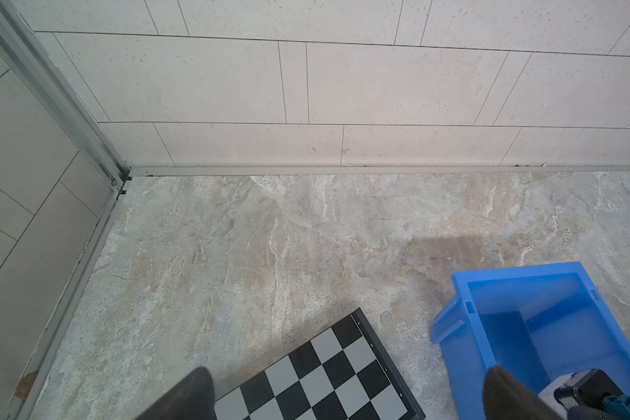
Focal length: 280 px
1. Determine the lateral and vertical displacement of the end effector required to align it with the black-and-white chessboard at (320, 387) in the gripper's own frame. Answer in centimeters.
It's 3.3 cm left and 19.1 cm down.
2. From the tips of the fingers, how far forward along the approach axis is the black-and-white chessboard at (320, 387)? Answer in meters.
0.116 m along the approach axis.
